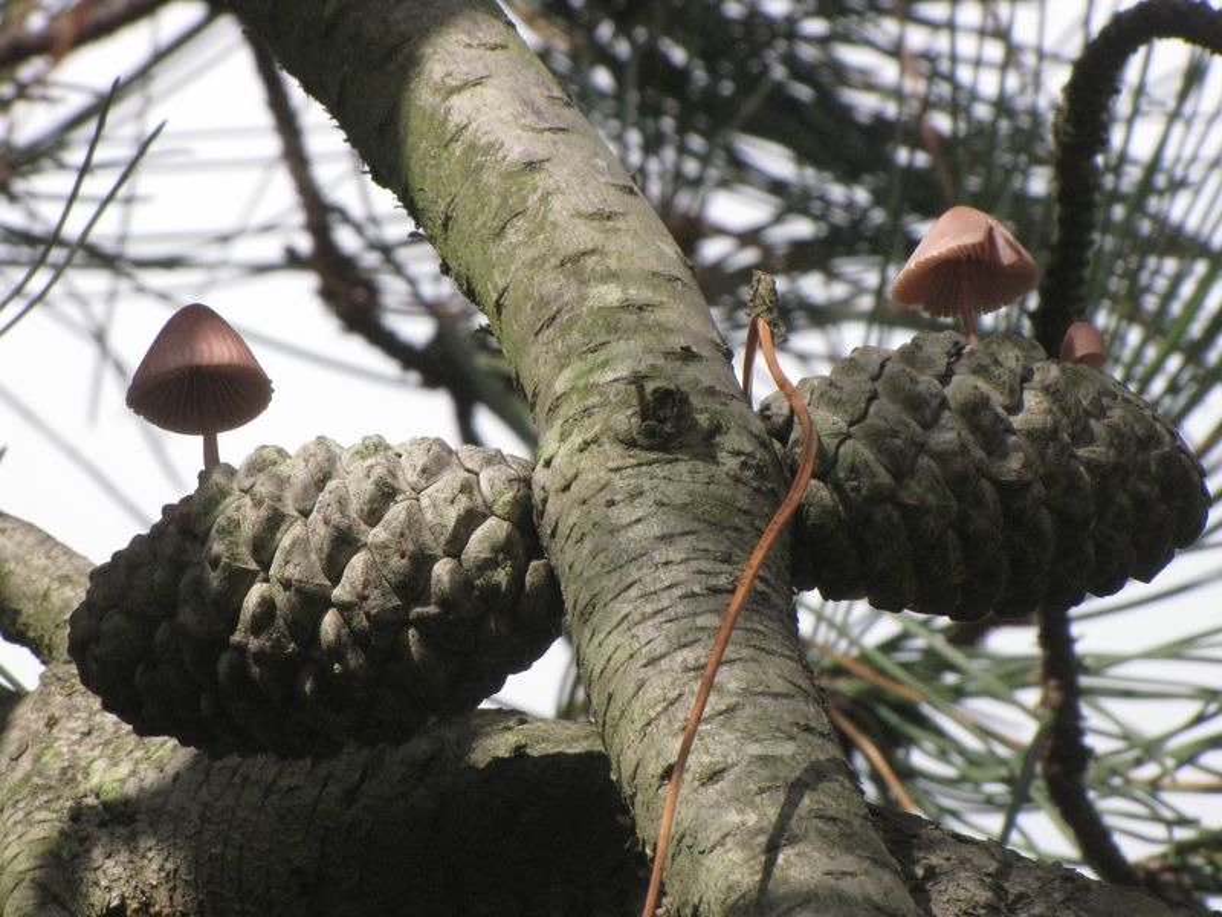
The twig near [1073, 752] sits 0.506m from the camera.
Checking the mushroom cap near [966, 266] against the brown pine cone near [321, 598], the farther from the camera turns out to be the mushroom cap.
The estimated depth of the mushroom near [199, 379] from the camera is 0.452m.
